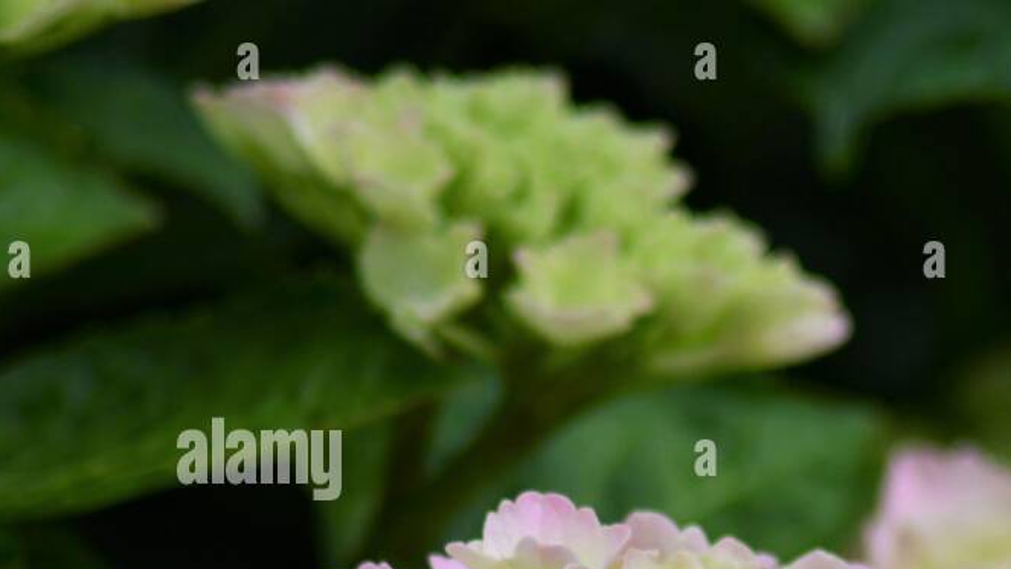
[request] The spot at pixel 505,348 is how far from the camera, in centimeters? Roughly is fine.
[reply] 49cm
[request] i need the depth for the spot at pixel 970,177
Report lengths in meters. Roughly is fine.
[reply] 0.72m
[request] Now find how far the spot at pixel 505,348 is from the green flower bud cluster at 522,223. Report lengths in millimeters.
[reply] 21mm
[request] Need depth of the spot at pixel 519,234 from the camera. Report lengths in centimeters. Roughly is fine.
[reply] 48cm
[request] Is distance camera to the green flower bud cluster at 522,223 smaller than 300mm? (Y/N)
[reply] N
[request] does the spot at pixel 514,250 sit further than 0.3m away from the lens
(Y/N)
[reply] Y
